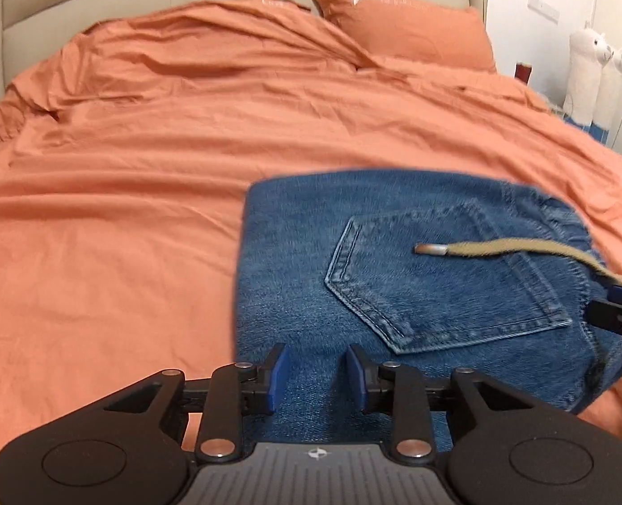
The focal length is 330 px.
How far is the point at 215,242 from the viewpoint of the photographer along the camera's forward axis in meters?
0.258

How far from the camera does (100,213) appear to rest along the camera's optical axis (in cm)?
27.0

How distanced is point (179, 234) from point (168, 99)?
15.44 inches

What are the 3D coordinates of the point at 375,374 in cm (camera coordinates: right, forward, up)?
(2.1, 10.4, -4.0)

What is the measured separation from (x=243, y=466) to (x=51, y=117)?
79.4 cm

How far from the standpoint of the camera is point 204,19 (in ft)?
1.960

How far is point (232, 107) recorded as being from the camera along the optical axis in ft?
1.574

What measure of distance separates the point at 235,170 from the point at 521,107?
81.1 cm

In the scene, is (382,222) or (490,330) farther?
(382,222)

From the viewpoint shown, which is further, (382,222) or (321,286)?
(382,222)

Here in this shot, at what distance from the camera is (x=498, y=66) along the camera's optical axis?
4.155 feet

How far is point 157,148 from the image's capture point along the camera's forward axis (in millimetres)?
375

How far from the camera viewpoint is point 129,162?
0.334 m

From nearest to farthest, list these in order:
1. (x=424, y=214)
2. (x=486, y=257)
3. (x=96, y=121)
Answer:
1. (x=486, y=257)
2. (x=424, y=214)
3. (x=96, y=121)

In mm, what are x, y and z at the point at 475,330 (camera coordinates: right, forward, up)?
(90, 164, -42)

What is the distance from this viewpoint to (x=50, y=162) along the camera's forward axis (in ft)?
1.124

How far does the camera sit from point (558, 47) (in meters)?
1.310

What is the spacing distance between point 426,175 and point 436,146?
0.510ft

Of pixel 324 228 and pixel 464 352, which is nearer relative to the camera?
pixel 464 352

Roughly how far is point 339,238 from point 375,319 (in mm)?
72

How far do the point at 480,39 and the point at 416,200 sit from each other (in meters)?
1.101

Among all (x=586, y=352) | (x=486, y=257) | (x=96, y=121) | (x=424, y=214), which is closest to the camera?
(x=586, y=352)

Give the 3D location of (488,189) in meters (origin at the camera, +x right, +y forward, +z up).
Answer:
(0.159, 0.267, 0.058)
